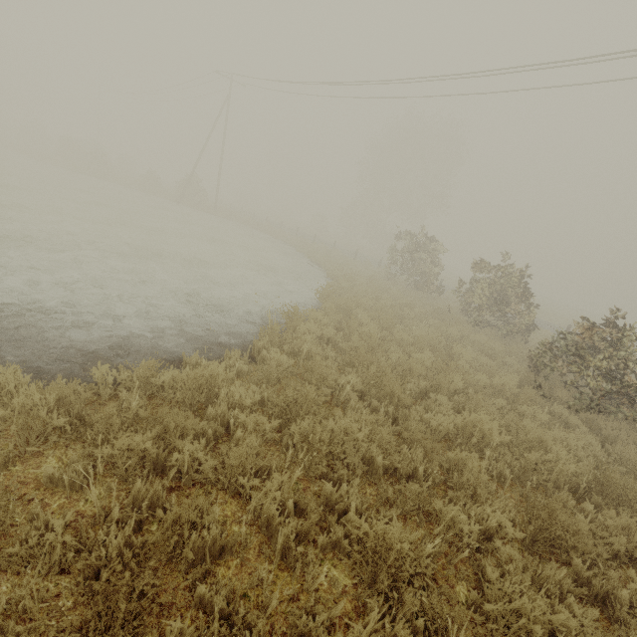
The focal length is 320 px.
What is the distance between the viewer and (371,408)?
5.43m

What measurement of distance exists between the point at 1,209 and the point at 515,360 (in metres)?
19.2

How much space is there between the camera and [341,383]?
18.4 feet

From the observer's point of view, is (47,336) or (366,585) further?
(47,336)

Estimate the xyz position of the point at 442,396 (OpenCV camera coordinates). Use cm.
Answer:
(232, 146, 597)

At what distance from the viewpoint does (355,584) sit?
2.82 metres

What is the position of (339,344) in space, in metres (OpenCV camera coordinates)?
(0.52, 0.64, 7.68)

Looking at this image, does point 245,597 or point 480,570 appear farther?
point 480,570

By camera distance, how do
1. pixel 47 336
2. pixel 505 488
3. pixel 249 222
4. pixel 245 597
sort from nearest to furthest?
pixel 245 597, pixel 505 488, pixel 47 336, pixel 249 222

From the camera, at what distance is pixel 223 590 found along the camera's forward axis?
2.28 meters

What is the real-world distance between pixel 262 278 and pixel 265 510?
1103 cm

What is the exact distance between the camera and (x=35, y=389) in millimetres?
3008

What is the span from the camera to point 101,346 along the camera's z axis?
5.18m

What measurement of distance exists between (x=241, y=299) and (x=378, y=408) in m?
5.91

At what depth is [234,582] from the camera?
2387 mm

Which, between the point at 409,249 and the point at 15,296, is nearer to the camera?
the point at 15,296

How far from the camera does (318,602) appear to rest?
261cm

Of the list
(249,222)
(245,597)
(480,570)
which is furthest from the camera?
(249,222)

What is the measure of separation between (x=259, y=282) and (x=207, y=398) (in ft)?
27.7
